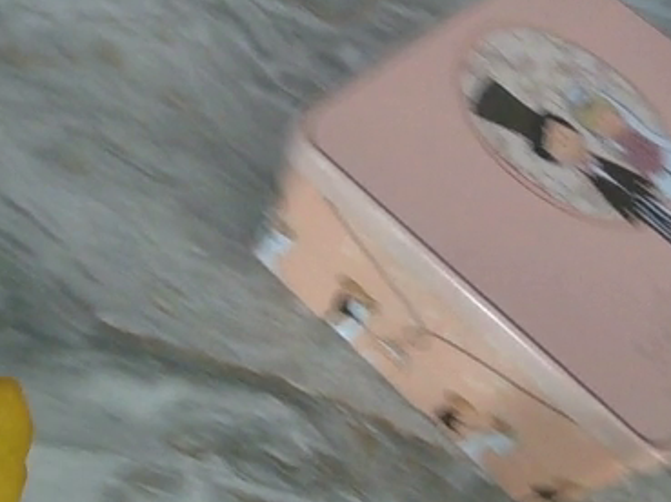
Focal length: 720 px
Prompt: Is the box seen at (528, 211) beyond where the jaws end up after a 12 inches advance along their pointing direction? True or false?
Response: false

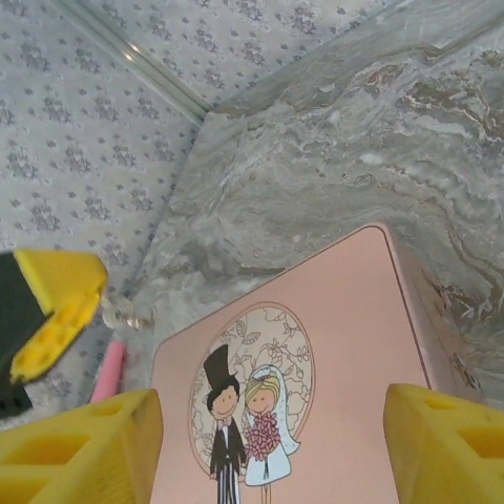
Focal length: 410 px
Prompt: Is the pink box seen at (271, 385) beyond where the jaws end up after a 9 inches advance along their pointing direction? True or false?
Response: false

